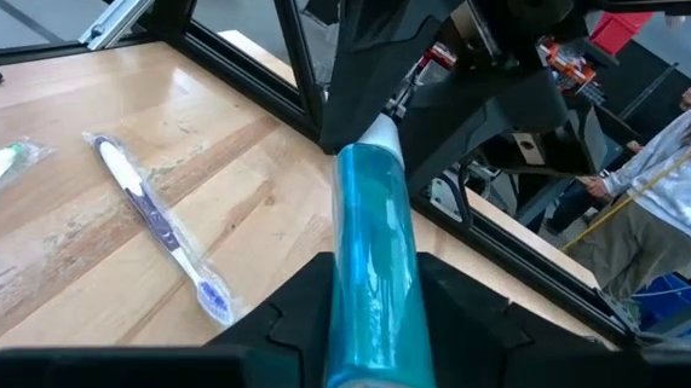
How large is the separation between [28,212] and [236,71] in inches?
12.09

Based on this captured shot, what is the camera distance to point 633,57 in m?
3.967

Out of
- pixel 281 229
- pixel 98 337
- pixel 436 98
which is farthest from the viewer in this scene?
pixel 281 229

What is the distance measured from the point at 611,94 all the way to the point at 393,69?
4.943 m

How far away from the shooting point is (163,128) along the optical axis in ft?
1.176

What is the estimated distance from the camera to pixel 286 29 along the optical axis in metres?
0.447

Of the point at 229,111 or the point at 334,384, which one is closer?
the point at 334,384

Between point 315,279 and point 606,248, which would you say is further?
point 606,248

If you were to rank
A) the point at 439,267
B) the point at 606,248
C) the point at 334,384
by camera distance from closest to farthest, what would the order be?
1. the point at 334,384
2. the point at 439,267
3. the point at 606,248

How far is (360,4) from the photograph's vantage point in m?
0.134

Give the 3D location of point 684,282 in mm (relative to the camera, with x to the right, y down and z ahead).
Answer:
(2085, 544, 2442)

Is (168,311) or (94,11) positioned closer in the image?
(168,311)

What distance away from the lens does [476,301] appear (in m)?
0.074

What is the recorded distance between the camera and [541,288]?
51.3cm

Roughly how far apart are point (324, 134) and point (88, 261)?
18.9cm

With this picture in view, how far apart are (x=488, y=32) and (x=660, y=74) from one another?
5.000 meters

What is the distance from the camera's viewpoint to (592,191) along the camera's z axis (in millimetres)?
1919

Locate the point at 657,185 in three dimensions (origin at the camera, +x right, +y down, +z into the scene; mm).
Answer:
(1366, -37, 1740)

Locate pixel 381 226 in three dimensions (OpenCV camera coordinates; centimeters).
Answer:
(0.8, 0.7, 8.9)

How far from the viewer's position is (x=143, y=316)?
0.725 feet

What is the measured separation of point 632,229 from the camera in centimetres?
184.4

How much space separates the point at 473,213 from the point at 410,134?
16.78 inches

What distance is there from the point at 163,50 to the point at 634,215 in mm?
2077
